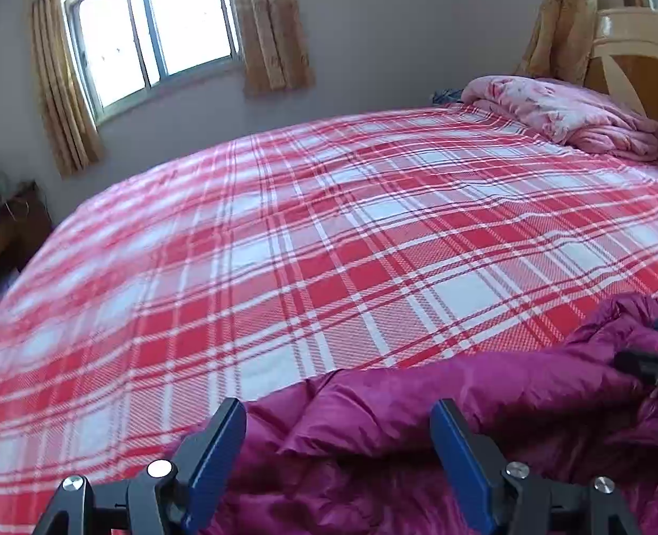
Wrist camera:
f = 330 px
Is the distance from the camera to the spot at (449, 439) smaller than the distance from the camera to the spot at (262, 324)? Yep.
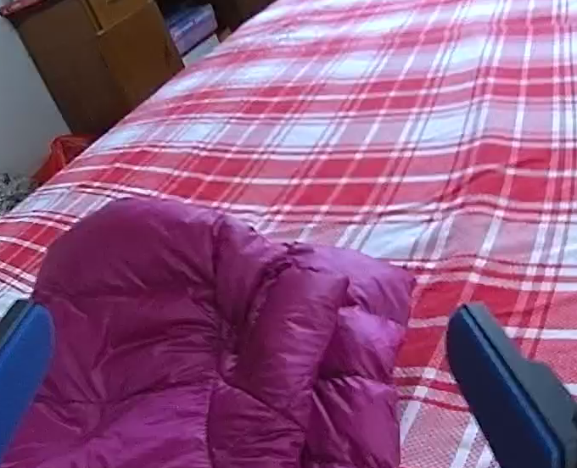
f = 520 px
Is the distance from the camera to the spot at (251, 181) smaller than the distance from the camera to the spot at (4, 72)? Yep.
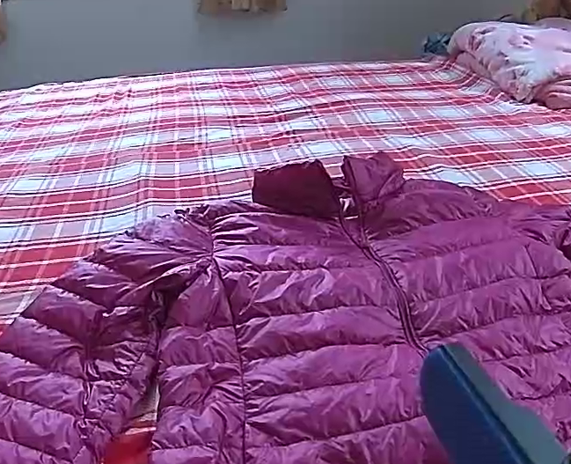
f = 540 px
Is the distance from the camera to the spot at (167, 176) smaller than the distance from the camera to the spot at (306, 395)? Nope.
